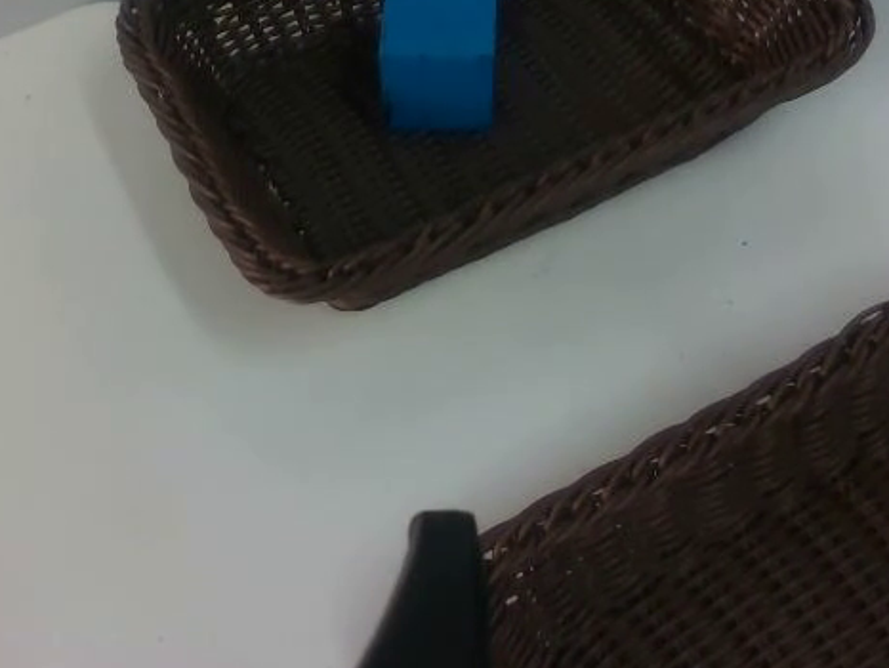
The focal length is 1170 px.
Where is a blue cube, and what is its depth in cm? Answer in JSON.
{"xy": [437, 52], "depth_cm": 49.2}
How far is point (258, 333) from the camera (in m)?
0.51
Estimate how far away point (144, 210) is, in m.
0.54
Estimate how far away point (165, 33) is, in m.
0.51
